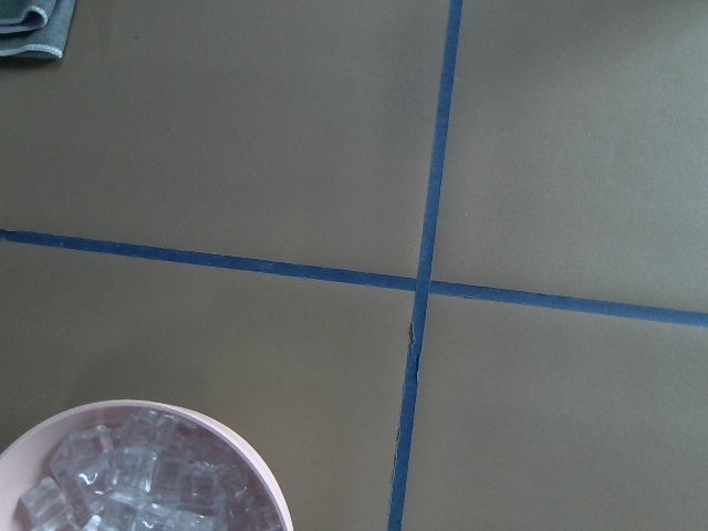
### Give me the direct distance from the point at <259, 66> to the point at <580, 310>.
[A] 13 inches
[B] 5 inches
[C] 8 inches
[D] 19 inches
[A] 13 inches

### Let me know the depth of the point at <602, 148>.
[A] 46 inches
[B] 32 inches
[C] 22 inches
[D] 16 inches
[D] 16 inches

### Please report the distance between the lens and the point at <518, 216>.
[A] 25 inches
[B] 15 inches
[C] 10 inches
[B] 15 inches

